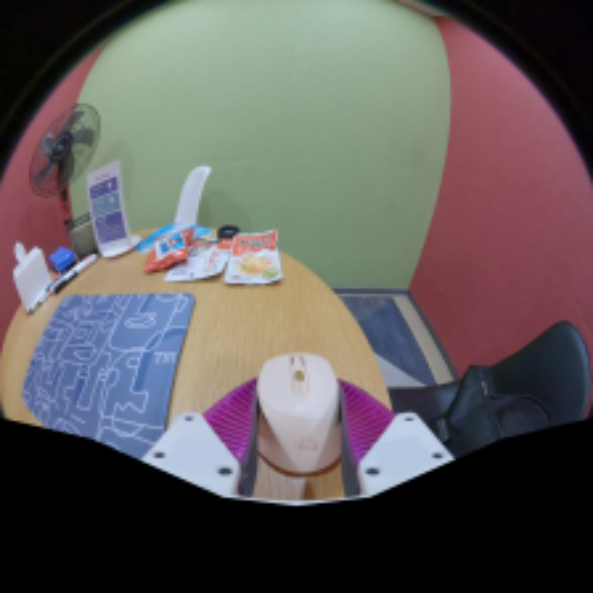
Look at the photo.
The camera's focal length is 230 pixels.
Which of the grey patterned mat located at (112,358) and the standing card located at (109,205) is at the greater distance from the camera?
standing card
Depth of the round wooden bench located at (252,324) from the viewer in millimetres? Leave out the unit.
266
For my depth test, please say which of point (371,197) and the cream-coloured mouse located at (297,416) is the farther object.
point (371,197)
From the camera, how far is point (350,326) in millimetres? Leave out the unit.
275
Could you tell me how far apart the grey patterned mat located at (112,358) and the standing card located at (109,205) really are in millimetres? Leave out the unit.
328
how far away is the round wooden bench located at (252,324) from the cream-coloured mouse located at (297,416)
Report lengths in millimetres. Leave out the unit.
165
